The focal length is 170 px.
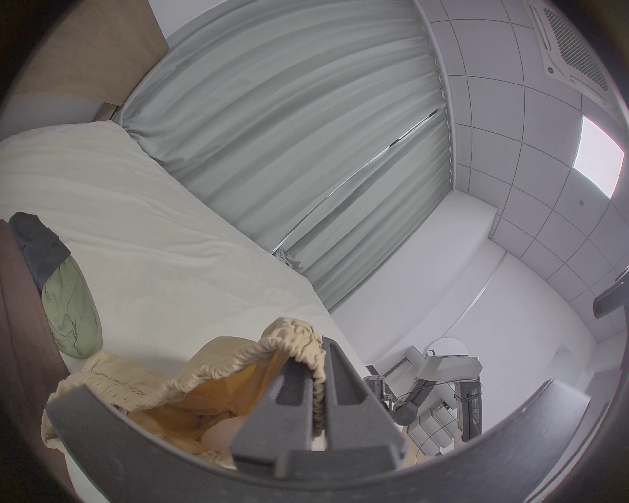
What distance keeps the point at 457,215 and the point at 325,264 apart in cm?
210.5

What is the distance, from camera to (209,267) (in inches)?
21.14

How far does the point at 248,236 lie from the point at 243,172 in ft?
1.553

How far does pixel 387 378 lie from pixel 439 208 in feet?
8.666

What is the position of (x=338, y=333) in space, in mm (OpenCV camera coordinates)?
(177, 607, 1179)

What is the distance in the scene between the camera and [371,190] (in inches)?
56.33

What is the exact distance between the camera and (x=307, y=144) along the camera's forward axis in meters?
1.021

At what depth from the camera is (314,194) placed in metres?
1.270

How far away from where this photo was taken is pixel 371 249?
1.942 meters

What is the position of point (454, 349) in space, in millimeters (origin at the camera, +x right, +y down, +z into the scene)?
(1992, 1381, 1762)

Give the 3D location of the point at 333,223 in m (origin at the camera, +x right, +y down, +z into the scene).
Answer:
(0.169, -0.246, 1.471)

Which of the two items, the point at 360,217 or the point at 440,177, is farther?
the point at 440,177

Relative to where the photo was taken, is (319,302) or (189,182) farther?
(319,302)

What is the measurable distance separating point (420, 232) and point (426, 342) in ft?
5.273

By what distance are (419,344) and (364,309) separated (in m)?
1.062

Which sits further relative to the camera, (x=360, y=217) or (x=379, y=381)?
(x=360, y=217)

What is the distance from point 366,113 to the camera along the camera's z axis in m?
1.043

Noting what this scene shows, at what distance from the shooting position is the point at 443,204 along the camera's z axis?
7.146 ft

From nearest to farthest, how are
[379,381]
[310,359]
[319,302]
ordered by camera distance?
1. [310,359]
2. [379,381]
3. [319,302]

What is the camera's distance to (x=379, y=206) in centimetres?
167.2

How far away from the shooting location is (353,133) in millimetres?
1107

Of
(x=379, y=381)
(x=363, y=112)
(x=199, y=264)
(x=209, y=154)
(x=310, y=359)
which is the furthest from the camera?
(x=363, y=112)

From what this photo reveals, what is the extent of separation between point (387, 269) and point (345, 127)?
178.4 cm
